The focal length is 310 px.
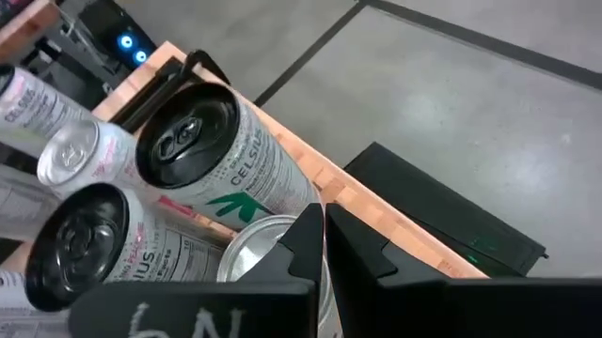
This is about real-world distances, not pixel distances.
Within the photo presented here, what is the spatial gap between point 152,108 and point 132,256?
2.041 ft

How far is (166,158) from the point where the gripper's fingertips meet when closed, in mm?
74

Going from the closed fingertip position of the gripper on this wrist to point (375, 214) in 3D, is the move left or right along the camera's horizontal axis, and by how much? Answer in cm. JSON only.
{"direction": "right", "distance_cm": 5.1}

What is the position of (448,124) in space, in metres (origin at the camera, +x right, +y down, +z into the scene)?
(0.644, -0.180, 1.314)

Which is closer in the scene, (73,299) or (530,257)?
(73,299)

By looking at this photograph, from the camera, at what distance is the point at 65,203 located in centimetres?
13.9

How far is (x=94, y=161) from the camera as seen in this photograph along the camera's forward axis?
0.668ft

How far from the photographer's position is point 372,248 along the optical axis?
2.80 inches

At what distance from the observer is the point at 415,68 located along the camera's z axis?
4.909ft

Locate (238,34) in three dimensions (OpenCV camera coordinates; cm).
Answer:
(-41.9, -91.3, 210.6)

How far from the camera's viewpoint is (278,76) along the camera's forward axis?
1790 mm

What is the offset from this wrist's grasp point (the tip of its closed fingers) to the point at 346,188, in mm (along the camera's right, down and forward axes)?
(30, 1, 154)

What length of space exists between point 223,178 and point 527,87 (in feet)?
5.080

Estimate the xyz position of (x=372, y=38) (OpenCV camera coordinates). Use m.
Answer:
(0.400, -0.700, 1.674)

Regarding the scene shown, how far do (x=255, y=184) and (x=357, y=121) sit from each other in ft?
4.542

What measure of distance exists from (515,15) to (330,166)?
169.4 cm

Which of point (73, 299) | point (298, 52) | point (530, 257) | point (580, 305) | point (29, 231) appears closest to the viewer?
point (580, 305)

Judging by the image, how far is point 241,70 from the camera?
1.928 metres

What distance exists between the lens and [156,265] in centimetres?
12.9

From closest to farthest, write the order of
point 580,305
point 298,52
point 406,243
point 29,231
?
point 580,305 < point 406,243 < point 29,231 < point 298,52

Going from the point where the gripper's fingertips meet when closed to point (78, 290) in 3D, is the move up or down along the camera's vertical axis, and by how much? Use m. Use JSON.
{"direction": "down", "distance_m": 0.029}

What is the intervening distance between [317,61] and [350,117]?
45.8 centimetres

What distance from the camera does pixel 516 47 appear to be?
136.6 cm

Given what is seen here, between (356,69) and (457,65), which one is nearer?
(457,65)

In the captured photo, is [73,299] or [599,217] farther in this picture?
[599,217]

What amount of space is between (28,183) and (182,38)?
237.9 centimetres

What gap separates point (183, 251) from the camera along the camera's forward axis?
0.144 meters
